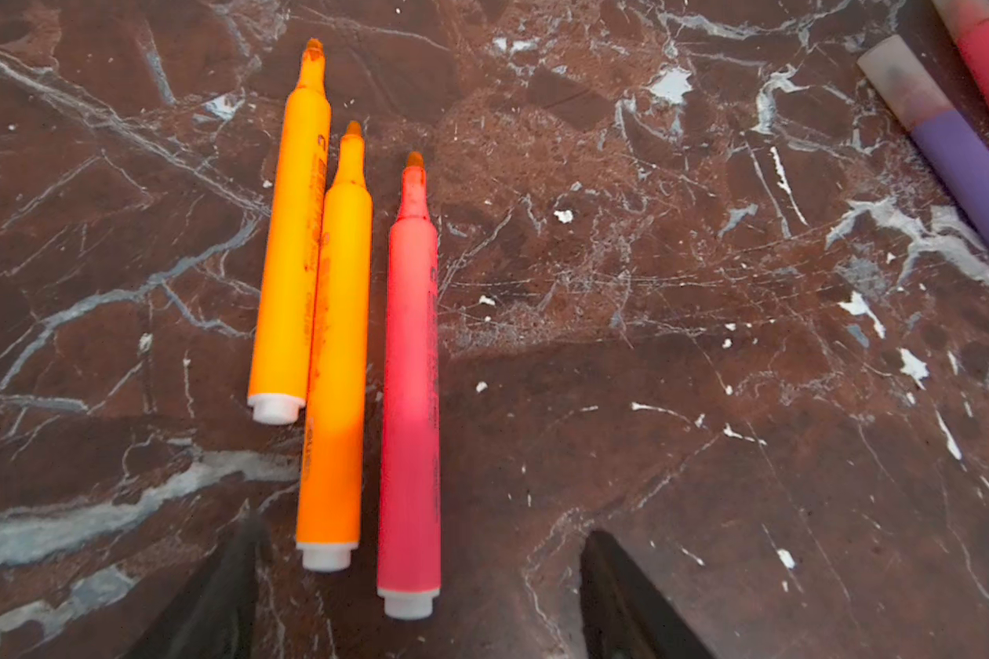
From the camera's view, does putting your hand on the right side of the translucent pinkish pen cap located at (963,4) and pushing move the translucent pinkish pen cap located at (963,4) toward the pink pen located at (409,586)?
yes
To separate the pink pen located at (409,586) from the translucent pinkish pen cap located at (963,4) by inserting the gripper between them, on which side of the pink pen located at (409,586) does it enter in the image, left or right?
right
After rotating the image 180 degrees, would the orange pen located at (340,331) be shown higher than the pink pen located at (409,586)?
no
With only the camera's flash as light, would the translucent pinkish pen cap located at (963,4) receive more flash light than the orange pen located at (340,331)?
no
If your eyes travel up the frame, which of the orange pen located at (340,331) or the translucent pinkish pen cap located at (963,4) is the final one they meet?
the translucent pinkish pen cap
Sweeping sideways from the photo's centre, which direction gets you to the edge without ever passing the orange pen located at (340,331), left or right?
right
